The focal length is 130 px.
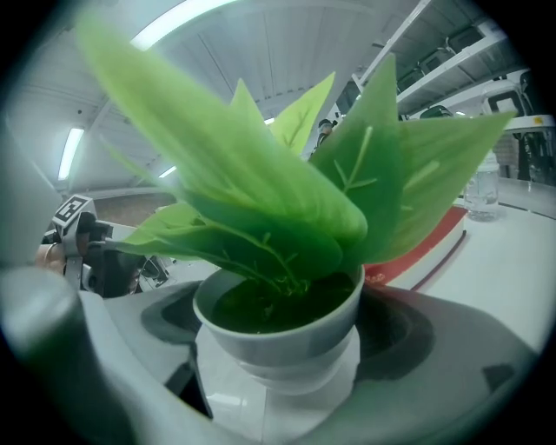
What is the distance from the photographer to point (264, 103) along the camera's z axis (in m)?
2.20
